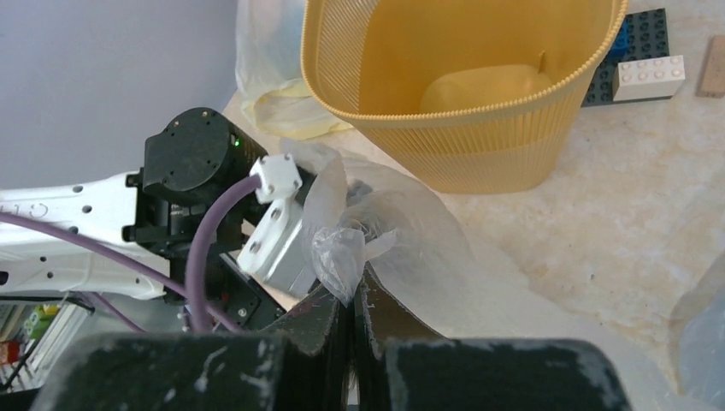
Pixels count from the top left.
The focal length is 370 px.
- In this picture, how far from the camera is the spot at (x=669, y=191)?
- roughly 17.5in
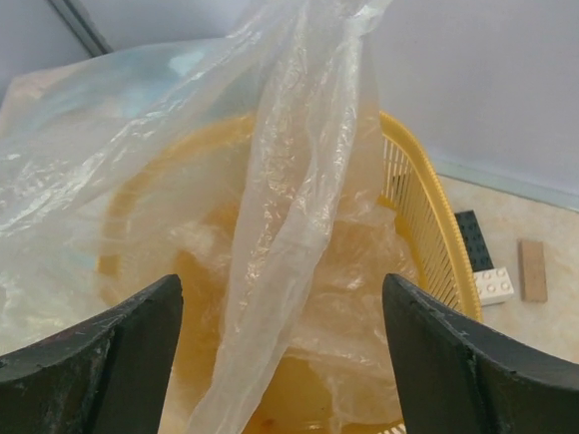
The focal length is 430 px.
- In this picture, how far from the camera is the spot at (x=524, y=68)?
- roughly 18.0in
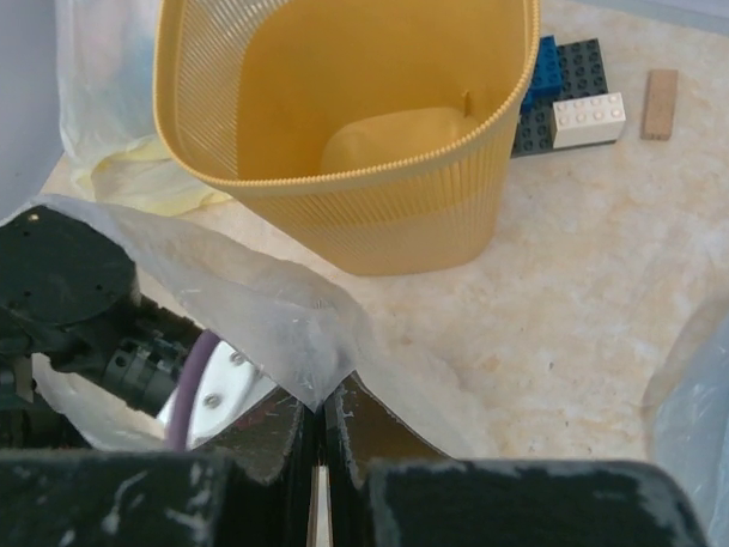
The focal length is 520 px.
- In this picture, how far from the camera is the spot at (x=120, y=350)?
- roughly 10.1in
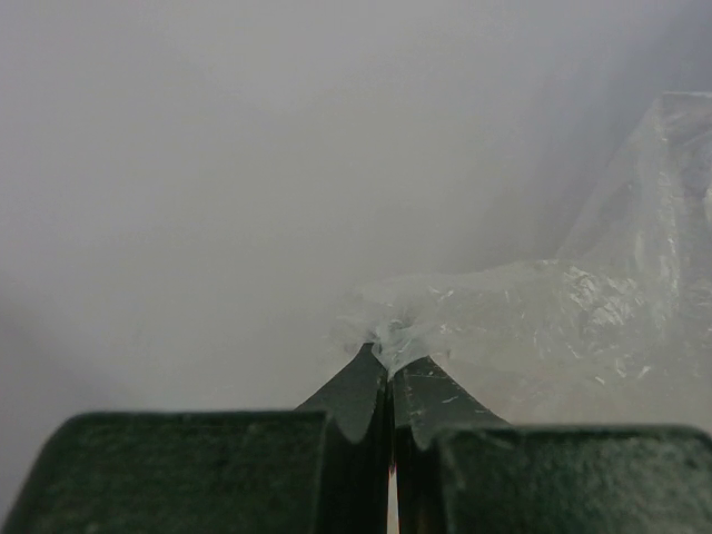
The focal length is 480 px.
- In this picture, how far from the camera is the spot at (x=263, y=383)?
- roughly 22.1in
